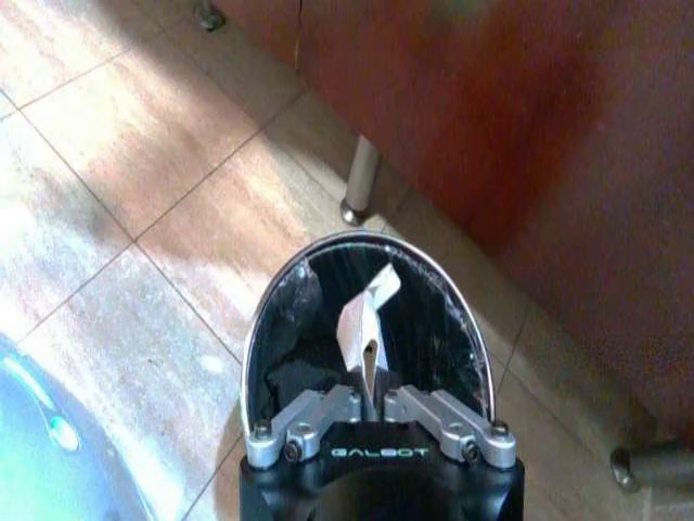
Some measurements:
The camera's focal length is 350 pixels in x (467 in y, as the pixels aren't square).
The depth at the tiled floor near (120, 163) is 27 in.
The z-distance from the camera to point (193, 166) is 28 in.
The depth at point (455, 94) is 16 in.
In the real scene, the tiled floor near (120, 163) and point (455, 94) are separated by 25 in, point to point.
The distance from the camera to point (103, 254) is 24 in.
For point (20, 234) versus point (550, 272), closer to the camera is point (550, 272).
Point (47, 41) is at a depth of 30 in.
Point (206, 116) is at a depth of 30 in.
